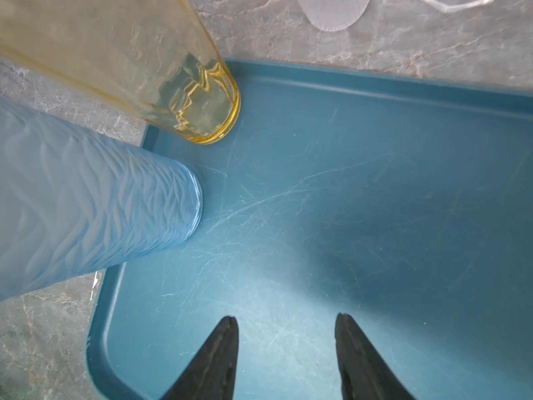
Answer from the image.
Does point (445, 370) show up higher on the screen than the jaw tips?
no
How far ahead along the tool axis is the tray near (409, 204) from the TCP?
6.1 cm
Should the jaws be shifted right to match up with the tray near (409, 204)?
yes
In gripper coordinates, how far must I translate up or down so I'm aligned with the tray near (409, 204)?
up by 2.1 cm
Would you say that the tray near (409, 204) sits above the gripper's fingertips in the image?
yes
